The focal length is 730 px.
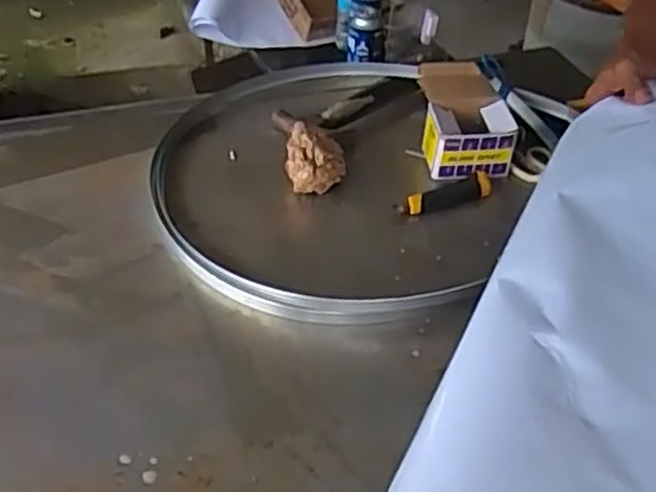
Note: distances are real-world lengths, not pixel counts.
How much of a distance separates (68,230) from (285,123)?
0.35m

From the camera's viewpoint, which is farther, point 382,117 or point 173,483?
point 382,117

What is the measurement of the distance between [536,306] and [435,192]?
0.41 metres

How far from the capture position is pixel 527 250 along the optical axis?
670 mm

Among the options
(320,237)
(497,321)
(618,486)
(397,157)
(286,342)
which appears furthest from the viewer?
(397,157)

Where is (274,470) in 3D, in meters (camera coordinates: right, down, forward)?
(-0.050, 0.212, 0.691)

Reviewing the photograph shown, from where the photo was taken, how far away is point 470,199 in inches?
39.59

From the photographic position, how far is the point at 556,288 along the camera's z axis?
24.91 inches

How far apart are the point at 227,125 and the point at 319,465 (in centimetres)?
61.4

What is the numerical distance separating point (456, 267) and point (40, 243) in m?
0.53

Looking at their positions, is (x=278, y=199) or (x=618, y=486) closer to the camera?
(x=618, y=486)

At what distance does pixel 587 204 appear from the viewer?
0.69 meters

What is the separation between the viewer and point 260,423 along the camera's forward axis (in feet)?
2.40

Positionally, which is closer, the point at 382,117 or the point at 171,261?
the point at 171,261

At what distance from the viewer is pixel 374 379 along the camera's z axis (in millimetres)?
768

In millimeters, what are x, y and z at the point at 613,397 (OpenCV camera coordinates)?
(220, 117, 552)

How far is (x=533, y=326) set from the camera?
1.955 feet

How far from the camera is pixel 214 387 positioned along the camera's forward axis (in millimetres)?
773

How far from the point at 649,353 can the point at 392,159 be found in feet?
1.86

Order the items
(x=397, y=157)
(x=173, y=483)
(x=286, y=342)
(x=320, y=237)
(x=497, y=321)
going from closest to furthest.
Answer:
(x=497, y=321), (x=173, y=483), (x=286, y=342), (x=320, y=237), (x=397, y=157)

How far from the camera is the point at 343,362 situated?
79.9 centimetres

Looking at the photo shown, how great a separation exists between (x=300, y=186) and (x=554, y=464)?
0.57 metres

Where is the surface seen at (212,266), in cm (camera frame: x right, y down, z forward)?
(-13.6, 2.4, 87.3)
